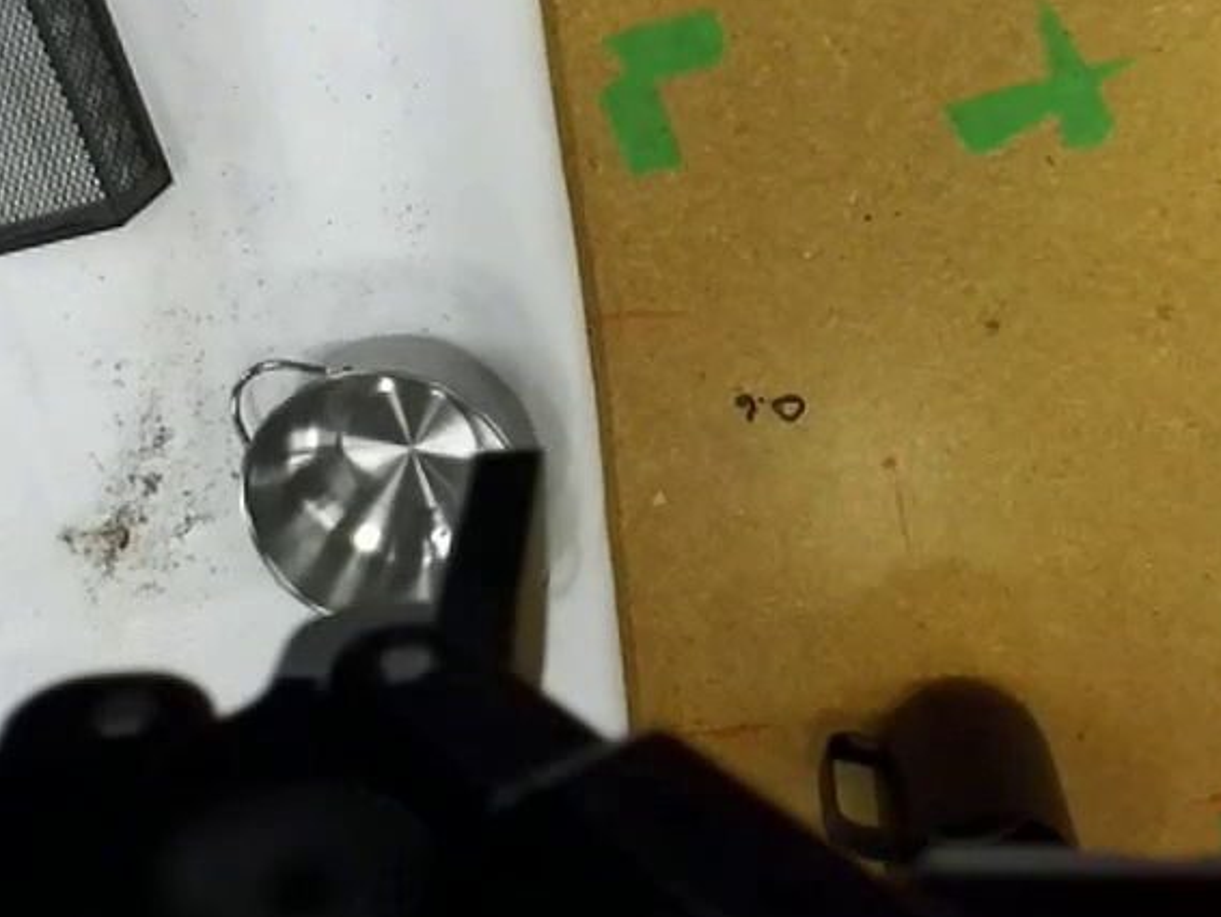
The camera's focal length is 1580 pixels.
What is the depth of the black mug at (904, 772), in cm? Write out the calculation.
True size ~ 10.5 cm
Endpoints: (820, 782), (1051, 756)
Size in the image = sqrt((1051 - 820)**2 + (782 - 756)**2) = 232 px
Distance from the camera = focal length * true size / size in the image = 1580 * 10.5 / 232 = 71.5 cm
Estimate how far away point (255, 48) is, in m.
0.630
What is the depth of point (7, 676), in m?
0.731
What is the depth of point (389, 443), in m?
0.649
